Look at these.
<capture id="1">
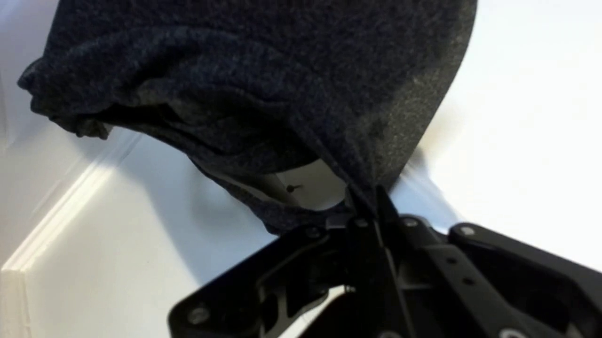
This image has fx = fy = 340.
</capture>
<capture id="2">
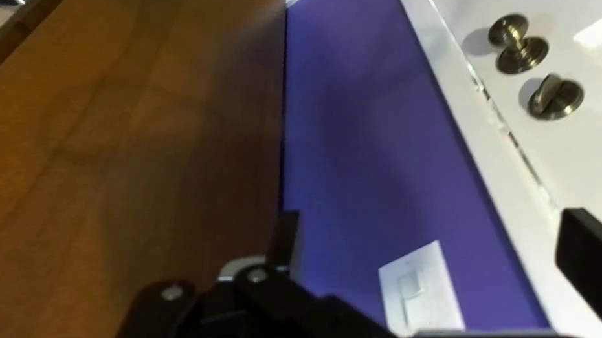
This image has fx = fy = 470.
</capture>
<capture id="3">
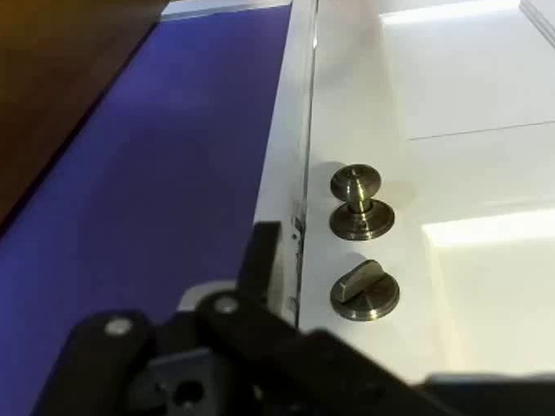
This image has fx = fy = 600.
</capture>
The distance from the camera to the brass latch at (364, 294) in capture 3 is 54cm.
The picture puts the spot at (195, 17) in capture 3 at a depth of 143cm.
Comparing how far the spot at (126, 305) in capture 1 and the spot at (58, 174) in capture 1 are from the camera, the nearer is the spot at (126, 305) in capture 1.
